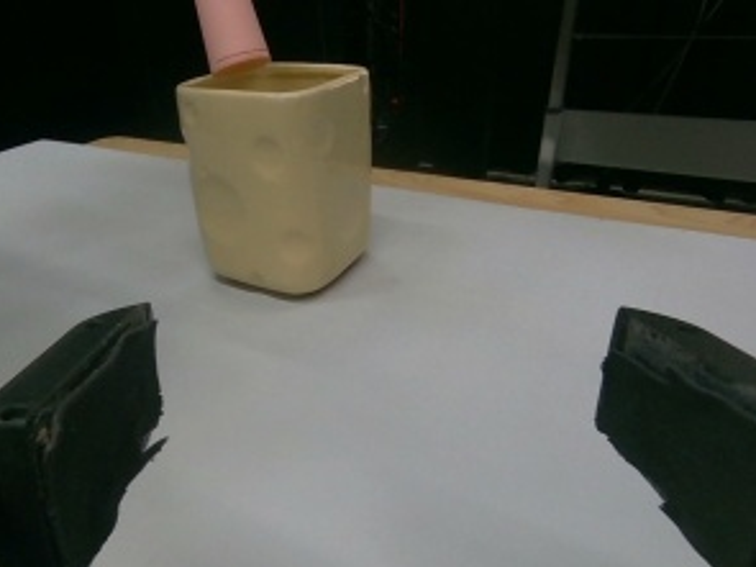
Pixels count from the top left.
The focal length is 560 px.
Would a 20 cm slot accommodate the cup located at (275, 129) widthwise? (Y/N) Y
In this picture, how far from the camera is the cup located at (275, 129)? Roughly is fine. Close to 0.26 m.
